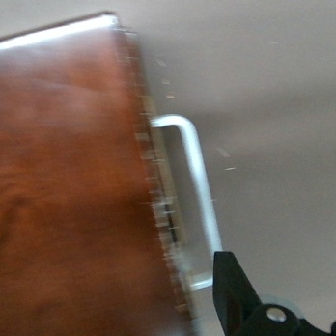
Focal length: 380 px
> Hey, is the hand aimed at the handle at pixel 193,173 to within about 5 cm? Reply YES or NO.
NO.
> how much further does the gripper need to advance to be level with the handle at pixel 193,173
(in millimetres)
323
